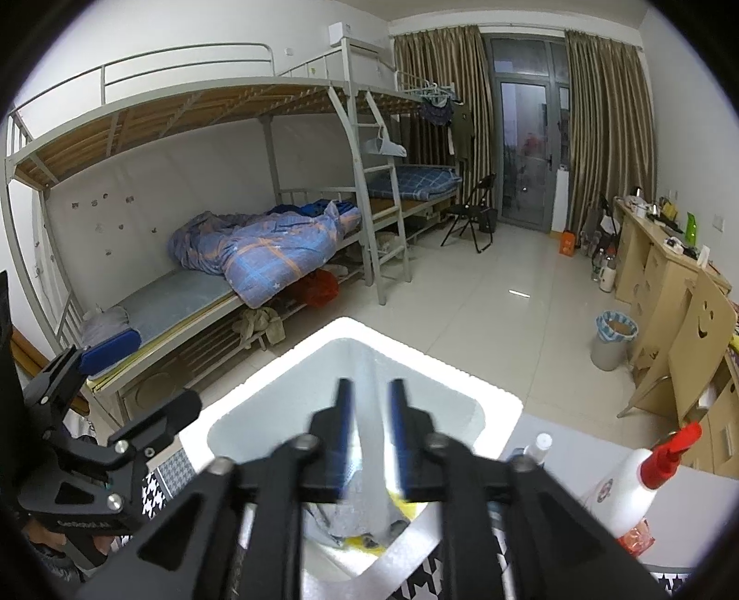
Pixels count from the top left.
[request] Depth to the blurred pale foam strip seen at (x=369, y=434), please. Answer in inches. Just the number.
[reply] 4.6
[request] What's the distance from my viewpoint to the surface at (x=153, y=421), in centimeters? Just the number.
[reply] 9.1
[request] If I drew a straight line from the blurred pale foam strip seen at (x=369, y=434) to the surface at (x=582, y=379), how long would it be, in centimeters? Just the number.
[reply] 162.4
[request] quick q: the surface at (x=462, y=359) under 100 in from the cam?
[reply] Yes
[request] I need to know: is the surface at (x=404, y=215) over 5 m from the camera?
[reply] No
